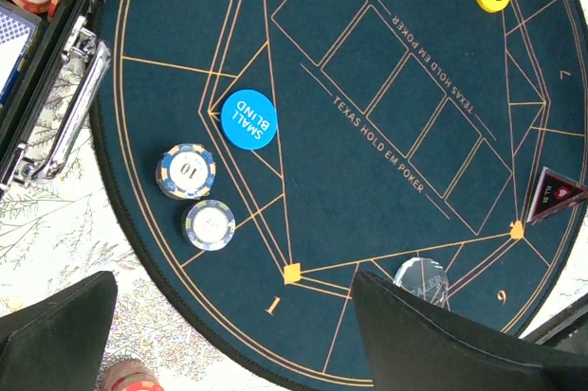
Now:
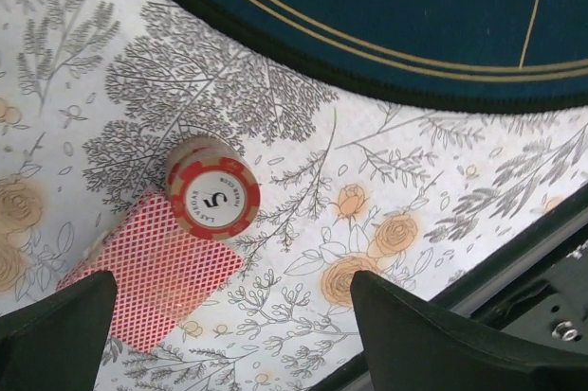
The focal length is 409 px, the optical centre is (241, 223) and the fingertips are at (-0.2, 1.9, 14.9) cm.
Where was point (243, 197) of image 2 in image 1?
out of view
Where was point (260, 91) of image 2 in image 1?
[182, 344]
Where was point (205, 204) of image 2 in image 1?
out of view
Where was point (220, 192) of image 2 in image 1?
out of view
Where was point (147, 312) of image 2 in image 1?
out of view
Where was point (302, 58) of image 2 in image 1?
[211, 334]
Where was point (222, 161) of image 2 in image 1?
[154, 386]
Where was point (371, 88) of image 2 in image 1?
[244, 362]
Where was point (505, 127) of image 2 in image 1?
out of view
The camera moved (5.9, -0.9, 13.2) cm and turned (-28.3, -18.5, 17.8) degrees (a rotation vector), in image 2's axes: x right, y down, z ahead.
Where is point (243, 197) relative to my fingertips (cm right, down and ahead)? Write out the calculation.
Match in image 1: out of view, so can't triangulate
Estimated depth ≈ 18.1 cm
Right of the camera = (x - centre x) * depth / focal length = (243 - 241) * 18.1 / 409 = 0.1 cm
Down from the camera = (y - centre y) * depth / focal length = (197 - 223) * 18.1 / 409 = -1.2 cm
From the fingertips = (right, down, depth) - fingertips = (0.1, -1.2, 18.1) - (-0.2, 1.9, 14.9) = (0.3, -3.1, 3.2) cm
Between the fingers? no
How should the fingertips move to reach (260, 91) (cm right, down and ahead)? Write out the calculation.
Match in image 1: (182, 344)
Lens distortion: small
With the camera's turn undone = (182, 344) rotated by (28.3, 18.5, -17.8) degrees = (324, 130)
Disparity in x = 324 - 260 = 64 px
Pixels from centre = 324 - 241 = 83 px
Depth = (focal length * move right - pixels from centre * move ahead) / disparity = (409 * 5.9 - 83 * 13.2) / 64 = (2413.1 - 1095.6) / 64 = 1317.5 / 64 = 20.6 cm
Right of the camera = (x - centre x) * depth / focal length = (260 - 241) * 20.6 / 409 = 1.0 cm
Down from the camera = (y - centre y) * depth / focal length = (91 - 223) * 20.6 / 409 = -6.6 cm
From the fingertips = (right, down, depth) - fingertips = (1.0, -6.6, 20.6) - (-0.2, 1.9, 14.9) = (1.2, -8.5, 5.7) cm
Between the fingers? no
